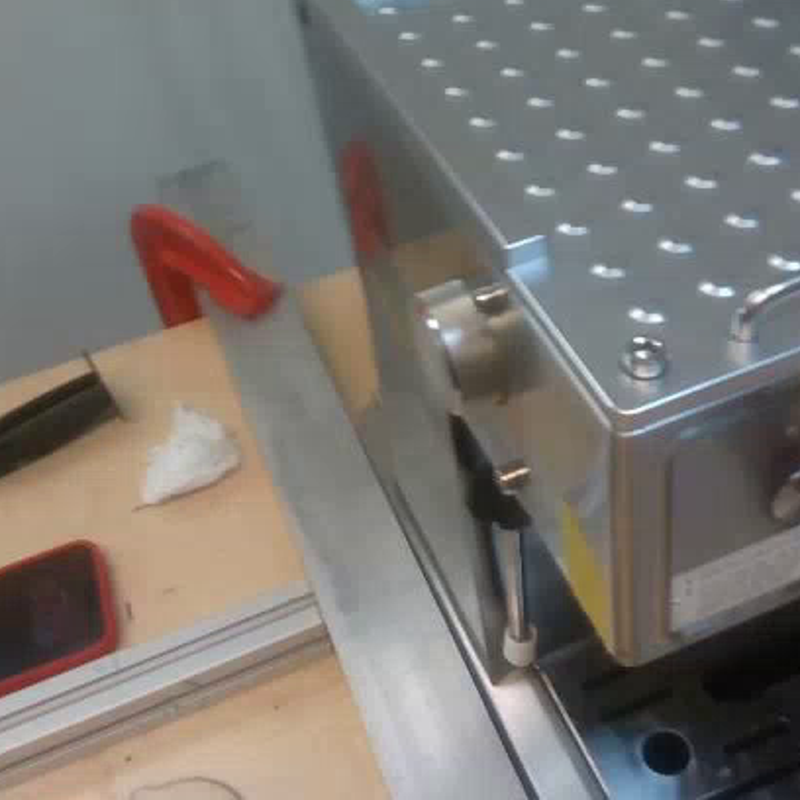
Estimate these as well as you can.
**what depth is the tissue @ x=189, y=451 at
(Unit: inches)**
Approximately 26.0in.

**Would the tissue @ x=189, y=451 go between two walls 0.8in apart? (Y/N)**
N.

**depth of the desk @ x=210, y=546
(Unit: inches)**
Approximately 25.5in.

**Find the distance between the coffee machine @ x=681, y=114 and the camera. (Unit: inches)**
Approximately 12.1in.

**What distance separates the phone @ x=26, y=614 from the camera (inches)?**
Approximately 24.1in.

